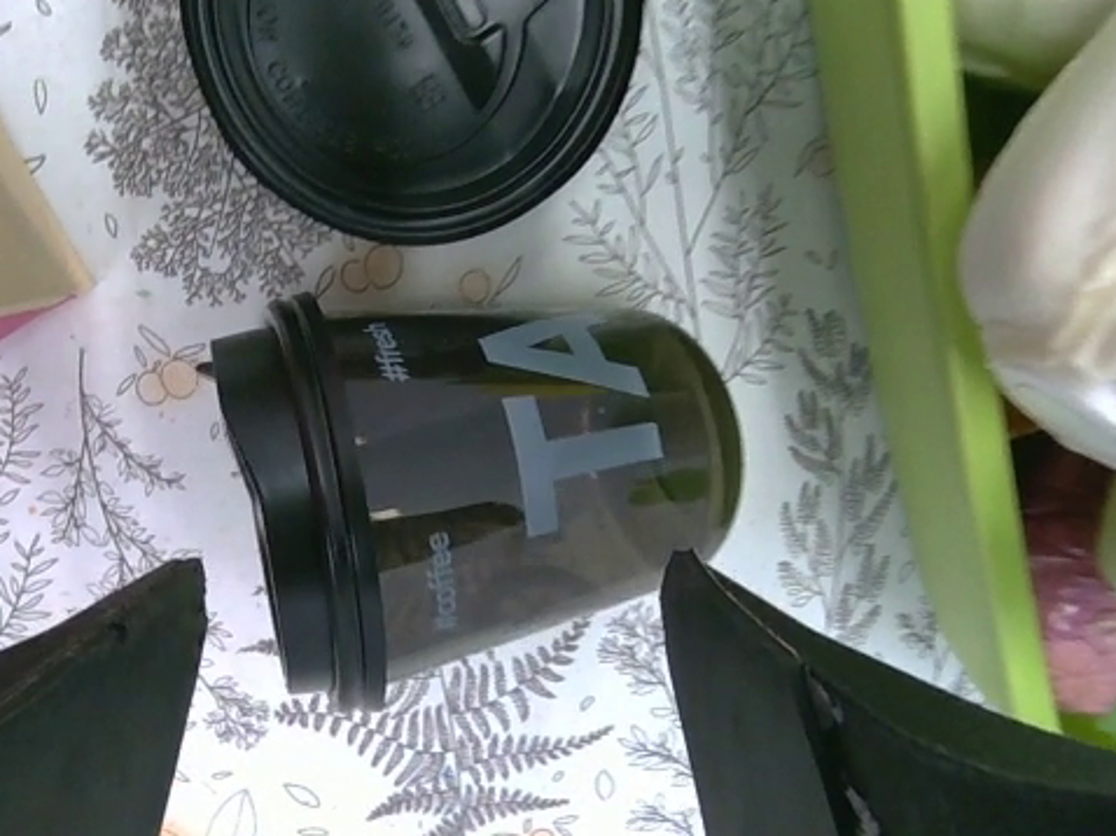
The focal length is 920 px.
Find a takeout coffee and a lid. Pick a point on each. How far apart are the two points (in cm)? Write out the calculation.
Takeout coffee: at (470, 479), depth ≈ 16.3 cm
Lid: at (412, 54), depth ≈ 19.7 cm
Offset across the image ≈ 9.1 cm
Depth offset = 19.7 − 16.3 = 3.4 cm
Straight-line distance = √(offset across the image² + depth offset²) = √(9.1² + 3.4²) = 9.7 cm
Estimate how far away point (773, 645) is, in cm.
10.3
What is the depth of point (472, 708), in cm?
27.1
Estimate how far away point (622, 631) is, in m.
0.27
